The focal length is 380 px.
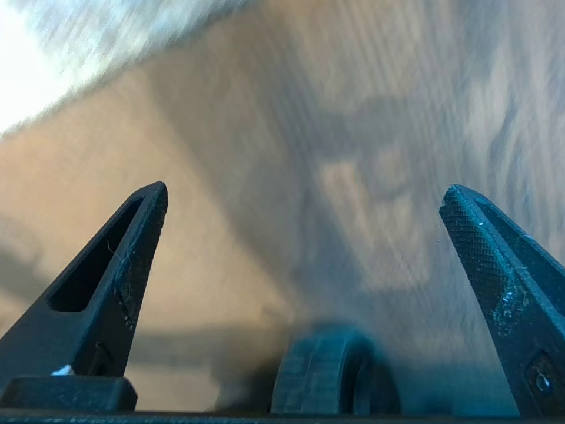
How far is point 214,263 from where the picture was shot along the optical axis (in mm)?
310

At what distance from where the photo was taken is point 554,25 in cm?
14.1

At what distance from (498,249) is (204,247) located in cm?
23.3

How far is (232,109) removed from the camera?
19.6 cm

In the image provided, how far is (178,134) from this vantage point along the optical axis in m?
0.21

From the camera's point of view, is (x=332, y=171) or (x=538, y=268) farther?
(x=332, y=171)

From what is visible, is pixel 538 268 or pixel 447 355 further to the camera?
pixel 447 355

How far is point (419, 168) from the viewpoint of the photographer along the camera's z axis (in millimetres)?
201

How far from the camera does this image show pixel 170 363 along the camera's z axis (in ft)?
1.70

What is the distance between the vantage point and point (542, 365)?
7.8 centimetres

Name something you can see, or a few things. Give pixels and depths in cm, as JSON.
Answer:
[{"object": "rug", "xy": [123, 23], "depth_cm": 16.7}]

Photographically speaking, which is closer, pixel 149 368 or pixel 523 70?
pixel 523 70

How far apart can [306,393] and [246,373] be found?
247mm

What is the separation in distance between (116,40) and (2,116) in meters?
0.11

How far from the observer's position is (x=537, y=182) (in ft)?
0.63

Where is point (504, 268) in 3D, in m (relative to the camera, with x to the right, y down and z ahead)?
(0.053, 0.014, 0.090)

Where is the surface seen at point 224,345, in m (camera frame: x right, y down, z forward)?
(-0.067, 0.155, 0.433)

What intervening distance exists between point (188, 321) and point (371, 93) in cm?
32.3
